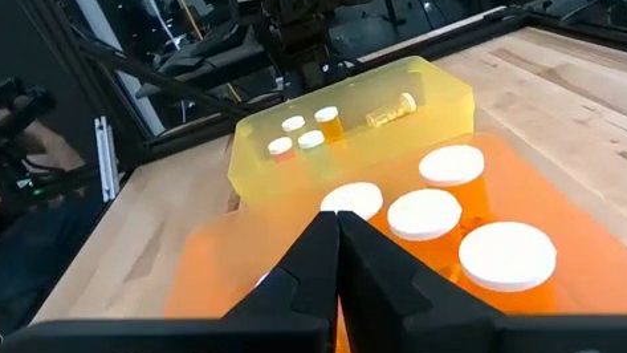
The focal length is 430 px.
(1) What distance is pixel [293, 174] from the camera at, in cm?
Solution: 41.5
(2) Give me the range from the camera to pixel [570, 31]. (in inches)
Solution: 23.6
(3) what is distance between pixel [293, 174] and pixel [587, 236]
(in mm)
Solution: 246
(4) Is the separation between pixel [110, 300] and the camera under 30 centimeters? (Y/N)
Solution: N.
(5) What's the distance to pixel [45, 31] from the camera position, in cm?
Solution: 64.3
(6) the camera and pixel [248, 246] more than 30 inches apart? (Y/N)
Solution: N.
